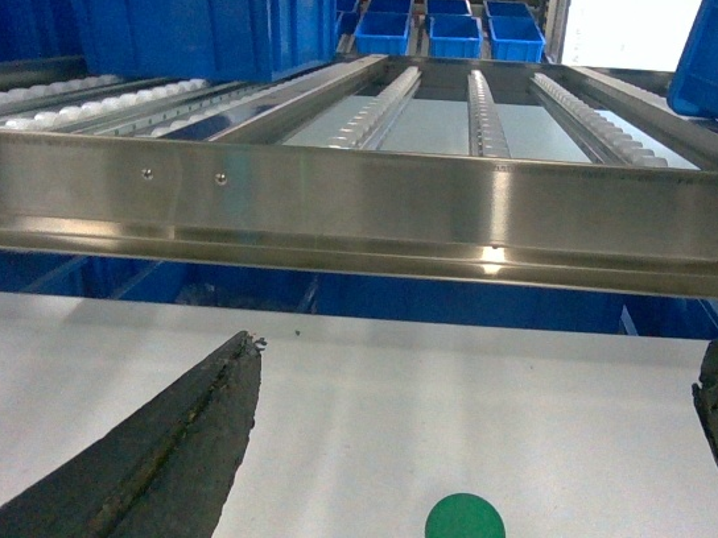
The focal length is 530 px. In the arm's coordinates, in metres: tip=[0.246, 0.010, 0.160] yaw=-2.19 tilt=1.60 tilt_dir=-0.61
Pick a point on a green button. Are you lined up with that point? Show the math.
Green button: at (466, 518)
Spot straight below the gripper: below the image
Error right in the image ≈ 0.012 m
Error up in the image ≈ 0.075 m
Image right, in the arm's axes = (cos(yaw), sin(yaw)) = (cos(-2.19), sin(-2.19)) = (-0.580, -0.814)
Image up, in the arm's axes = (-sin(yaw), cos(yaw)) = (0.814, -0.580)
Move = error right × image right + error up × image up = 0.012 × (-0.580, -0.814) + 0.075 × (0.814, -0.580) = (0.054, -0.053) m
Target = tip + move = (0.246, 0.010) + (0.054, -0.053) = (0.300, -0.043) m
Length of the move = √(0.054² + (-0.053)²) = 0.076 m
Lined up (within 0.02 m)? 0.076 ≥ 0.02, so no
